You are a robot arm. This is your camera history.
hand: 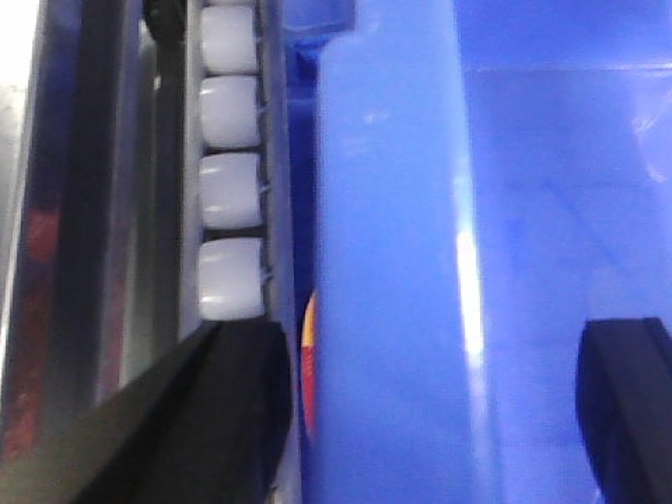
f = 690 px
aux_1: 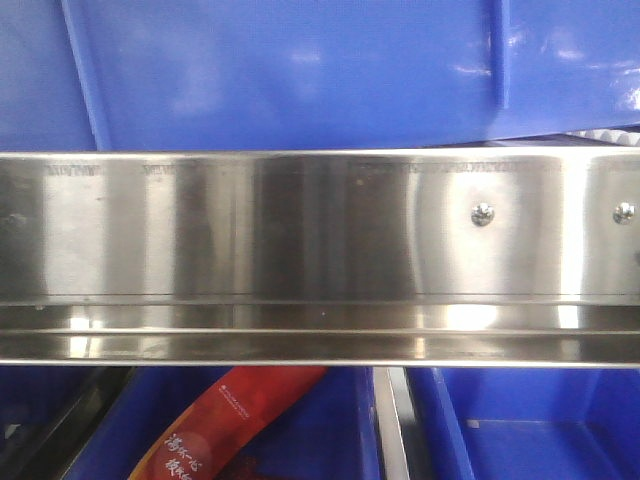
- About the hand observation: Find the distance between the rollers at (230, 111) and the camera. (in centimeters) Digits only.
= 29.1
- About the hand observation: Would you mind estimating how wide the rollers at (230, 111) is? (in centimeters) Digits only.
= 2.3
